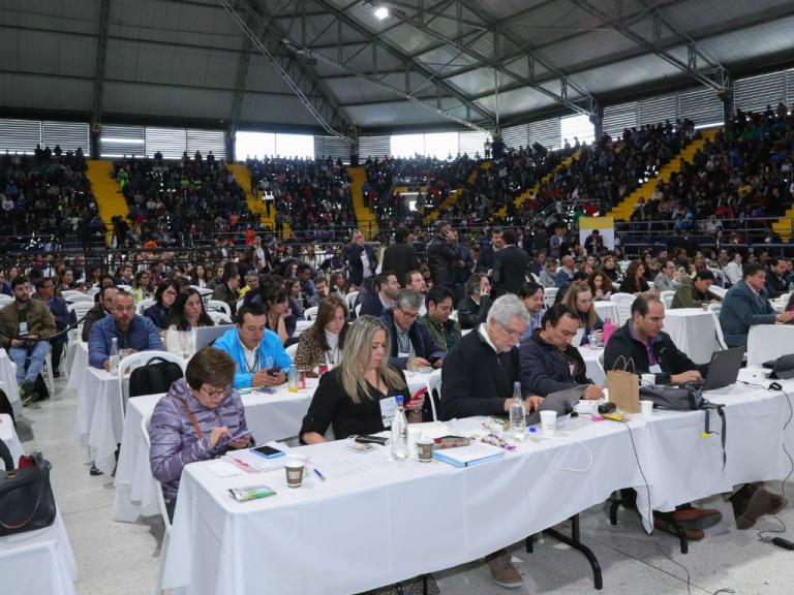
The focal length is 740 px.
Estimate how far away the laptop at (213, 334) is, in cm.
578.5
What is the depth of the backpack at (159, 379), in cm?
484.0
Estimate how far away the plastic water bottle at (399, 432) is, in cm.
323.7
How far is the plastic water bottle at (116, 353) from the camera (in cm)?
557.8
